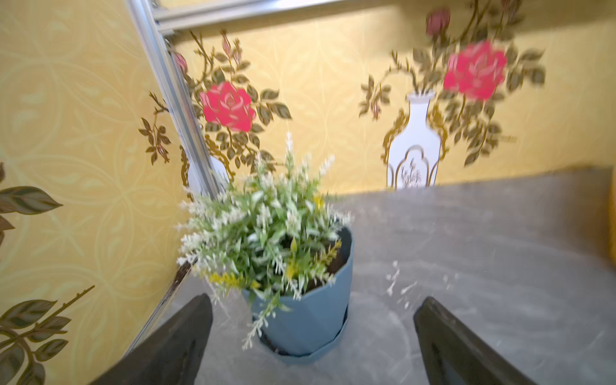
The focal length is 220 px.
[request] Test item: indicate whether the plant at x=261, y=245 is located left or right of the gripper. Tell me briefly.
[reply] From what I can see, left.
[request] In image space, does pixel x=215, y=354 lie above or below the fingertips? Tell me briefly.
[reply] Pixel x=215, y=354 appears below the fingertips in the photo.
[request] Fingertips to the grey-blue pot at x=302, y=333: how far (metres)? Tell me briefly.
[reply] 0.144m.
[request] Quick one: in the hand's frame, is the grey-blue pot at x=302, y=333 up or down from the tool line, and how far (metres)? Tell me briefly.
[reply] Go 0.128m down.
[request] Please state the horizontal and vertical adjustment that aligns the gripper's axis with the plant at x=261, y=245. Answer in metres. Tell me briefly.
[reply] Shift 0.042m left and 0.040m down.
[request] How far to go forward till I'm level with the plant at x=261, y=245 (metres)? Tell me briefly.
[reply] About 0.084m.
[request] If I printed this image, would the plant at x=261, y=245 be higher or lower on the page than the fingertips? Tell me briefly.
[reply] The plant at x=261, y=245 is higher in the image.
